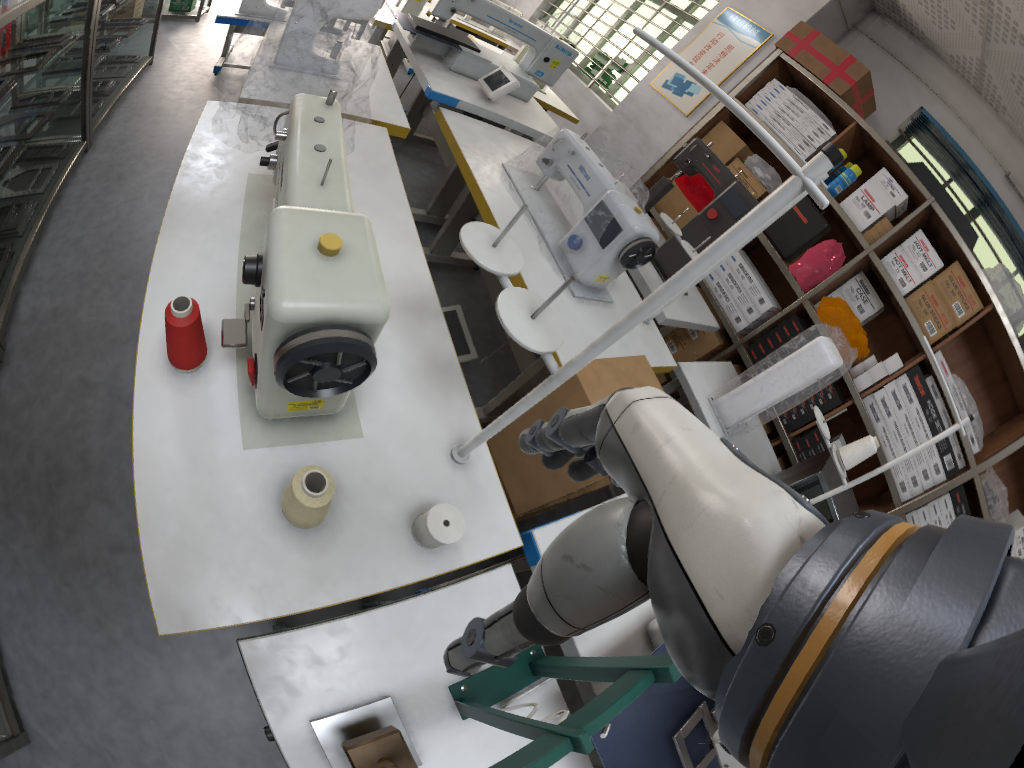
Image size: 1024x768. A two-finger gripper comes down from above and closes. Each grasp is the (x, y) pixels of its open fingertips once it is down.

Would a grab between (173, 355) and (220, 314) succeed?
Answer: No

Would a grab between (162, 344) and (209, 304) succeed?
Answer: Yes

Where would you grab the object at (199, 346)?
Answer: [[159, 329], [208, 319]]

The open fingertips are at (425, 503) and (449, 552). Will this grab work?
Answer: Yes

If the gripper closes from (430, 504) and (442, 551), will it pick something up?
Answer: Yes

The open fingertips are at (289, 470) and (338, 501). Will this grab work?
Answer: Yes

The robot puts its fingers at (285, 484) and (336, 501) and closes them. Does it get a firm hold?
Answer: Yes

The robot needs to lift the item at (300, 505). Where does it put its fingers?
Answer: [[283, 477], [337, 507]]

